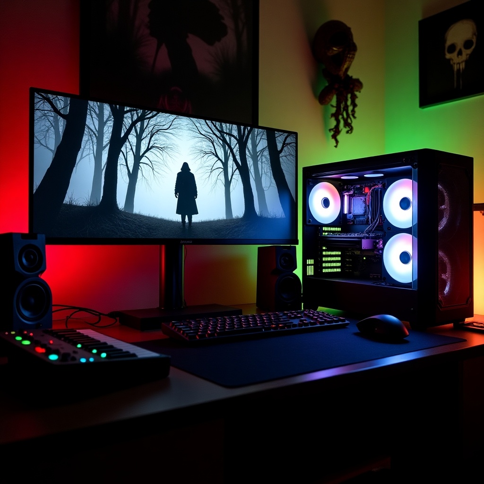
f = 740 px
**Question:** Looking at this photo, what's the depth of the surface at 56,232 (metres)?
**Answer:** 1.77 m

**Question:** Looking at this photo, what's the depth of the monitor stand at 172,297 (metres)?
**Answer:** 1.97 m

**Question:** Looking at this photo, what's the depth of the computer mouse at 383,326 (metres)?
**Answer:** 1.72 m

